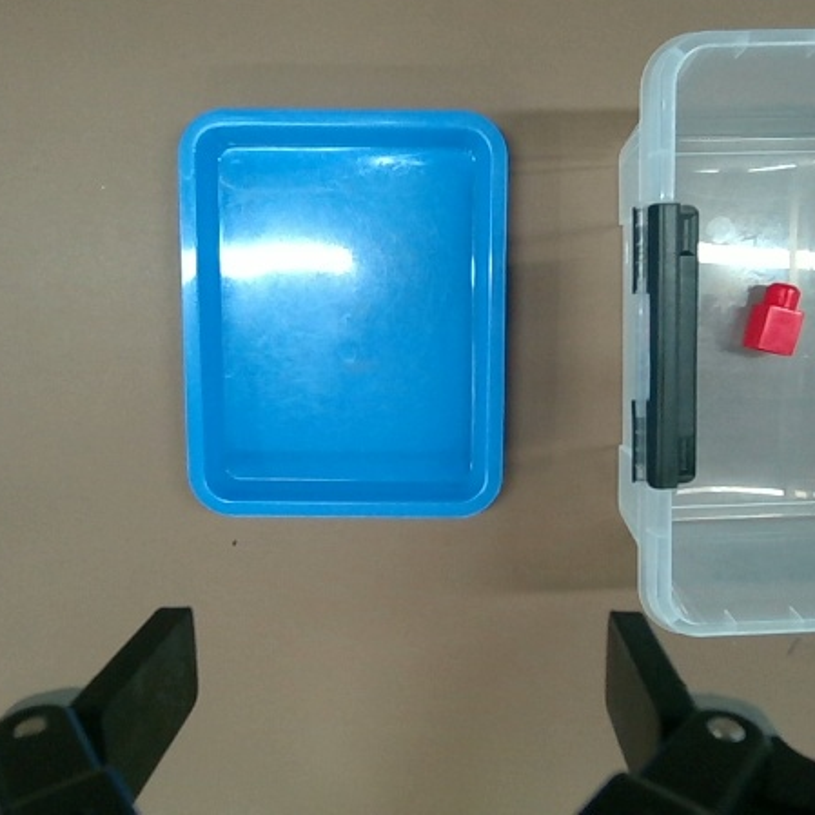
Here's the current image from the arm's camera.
how far away is the red block near (774, 322) from the camera in this shot
In meters, please. Answer: 0.573 meters
Not the length, the width: how wide is the blue tray near (204, 305), in meters? Answer: 0.265 meters
check: width of the red block near (774, 322) < 0.09 meters? (yes/no) Answer: Yes
Check the length of the red block near (774, 322). In meters, please. Answer: 0.059 meters
ok so the blue tray near (204, 305) and the box near (657, 545), which one is further away from the camera in this shot Answer: The blue tray
